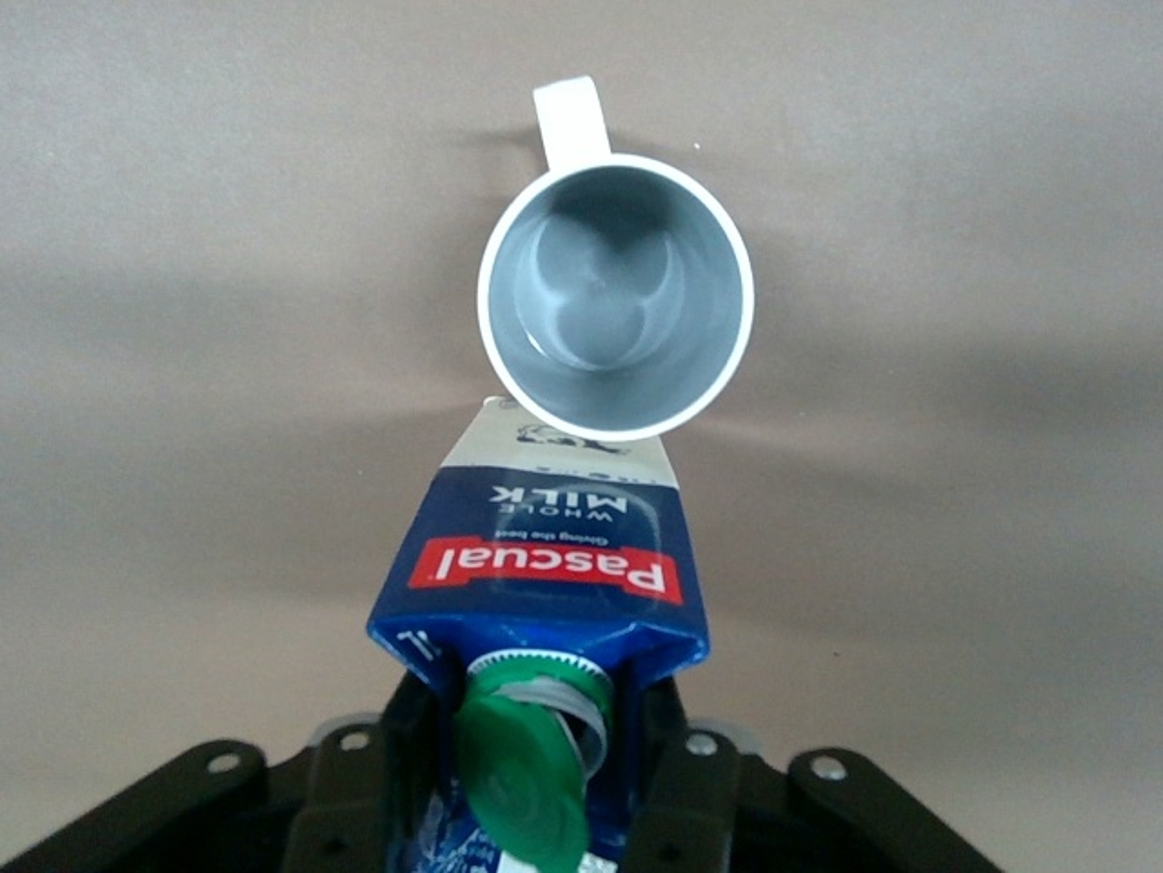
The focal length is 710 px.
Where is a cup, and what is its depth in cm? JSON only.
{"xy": [615, 291], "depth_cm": 29.0}
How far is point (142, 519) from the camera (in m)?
0.32
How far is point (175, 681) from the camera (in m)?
0.34
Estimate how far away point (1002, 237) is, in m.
0.29
